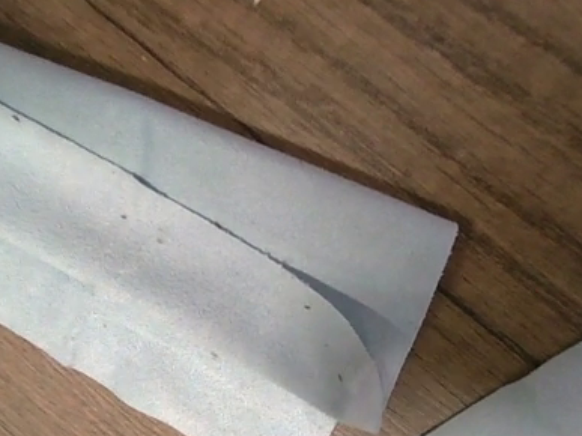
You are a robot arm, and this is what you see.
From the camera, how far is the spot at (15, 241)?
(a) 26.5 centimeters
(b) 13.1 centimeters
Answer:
b
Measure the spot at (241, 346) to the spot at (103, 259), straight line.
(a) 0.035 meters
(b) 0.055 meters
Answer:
a
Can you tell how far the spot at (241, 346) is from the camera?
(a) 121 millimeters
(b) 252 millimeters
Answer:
a
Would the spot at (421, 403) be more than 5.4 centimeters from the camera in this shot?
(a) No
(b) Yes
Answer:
b
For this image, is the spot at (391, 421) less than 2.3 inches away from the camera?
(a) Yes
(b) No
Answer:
b
